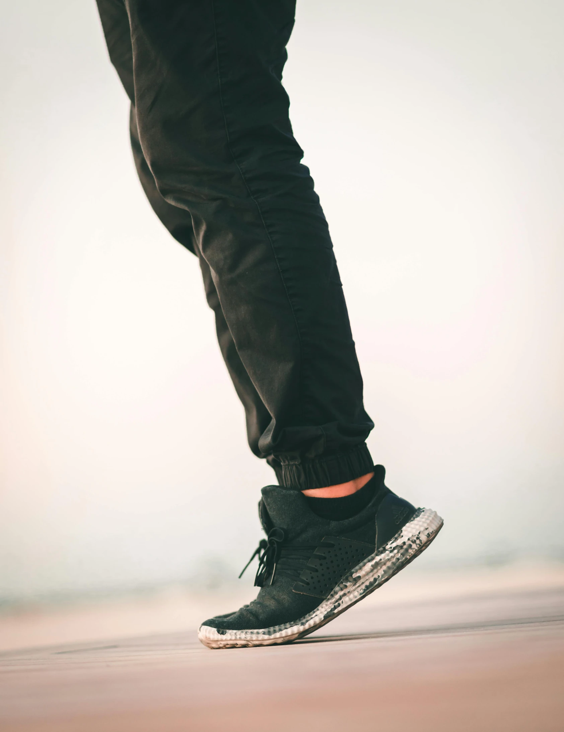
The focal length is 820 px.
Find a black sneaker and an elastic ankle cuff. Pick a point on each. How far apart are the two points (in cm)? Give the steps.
Black sneaker: at (321, 564), depth ≈ 85.2 cm
Elastic ankle cuff: at (323, 469), depth ≈ 86.2 cm
Offset across the image ≈ 9.8 cm
Depth offset = 86.2 - 85.2 = 1.0 cm
Total distance = √(offset across the image² + depth offset²) = √(9.8² + 1.0²) = 9.9 cm
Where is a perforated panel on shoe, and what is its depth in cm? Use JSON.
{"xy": [331, 565], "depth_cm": 85.2}
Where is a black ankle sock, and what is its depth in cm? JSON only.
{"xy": [343, 503], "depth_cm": 87.4}
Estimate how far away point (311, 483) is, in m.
0.869
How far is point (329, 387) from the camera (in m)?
0.849
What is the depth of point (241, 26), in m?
0.847
